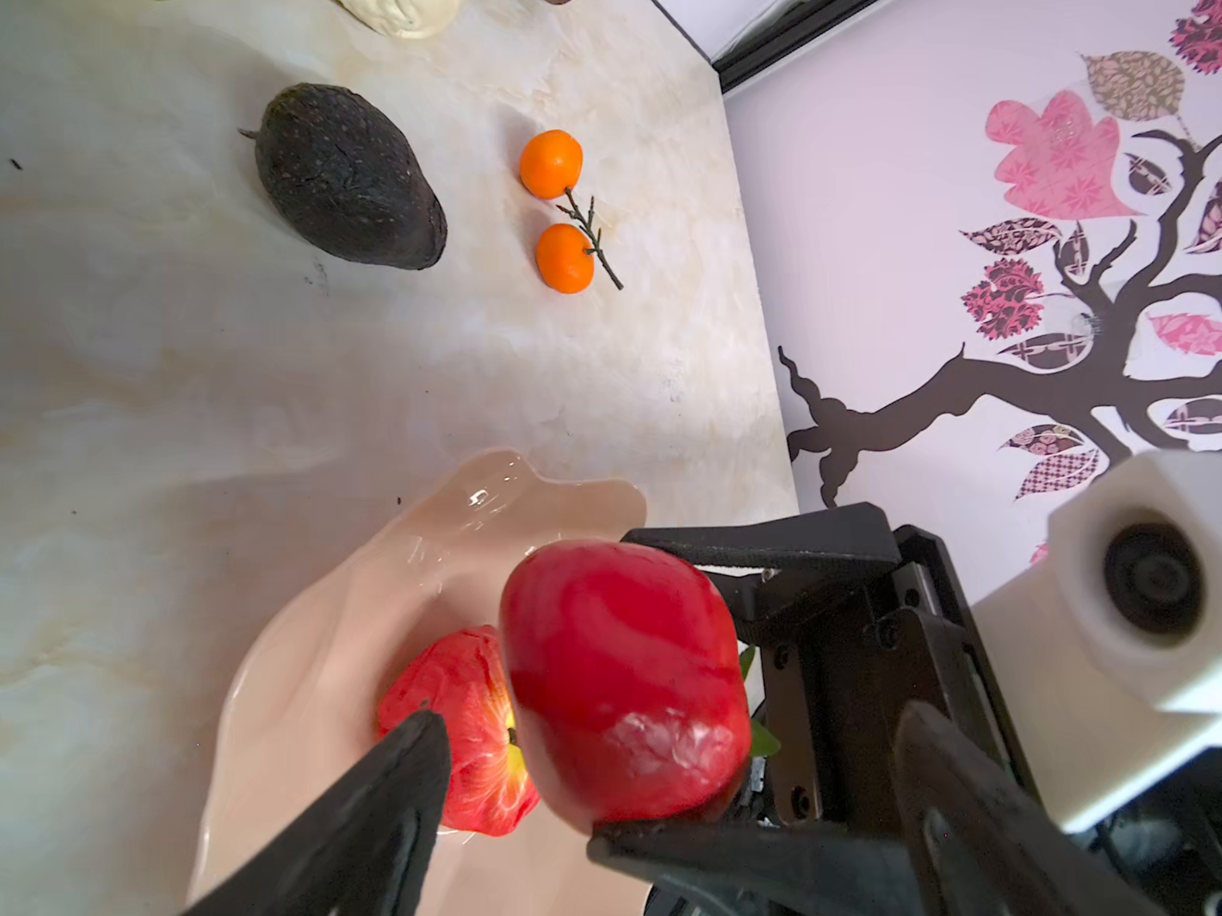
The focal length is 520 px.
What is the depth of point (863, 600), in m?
0.15
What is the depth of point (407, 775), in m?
0.09
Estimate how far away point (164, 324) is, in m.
0.19
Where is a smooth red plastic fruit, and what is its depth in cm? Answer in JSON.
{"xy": [623, 683], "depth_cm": 9.6}
